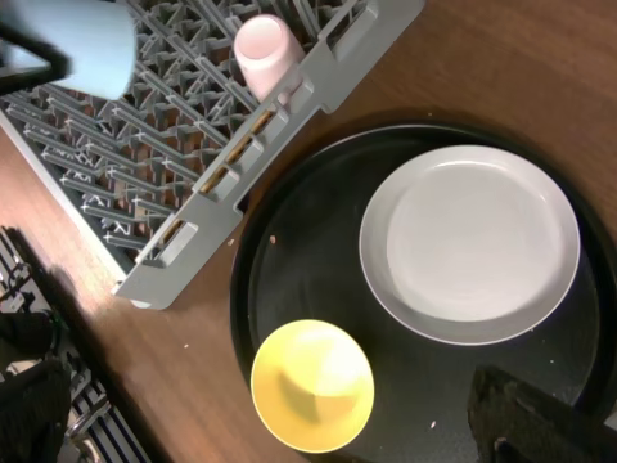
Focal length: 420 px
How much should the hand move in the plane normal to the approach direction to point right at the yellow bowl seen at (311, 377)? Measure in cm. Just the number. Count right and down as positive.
(4.6, 24.9)

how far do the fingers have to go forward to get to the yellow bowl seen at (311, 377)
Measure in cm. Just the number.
26.1

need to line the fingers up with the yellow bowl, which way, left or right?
right

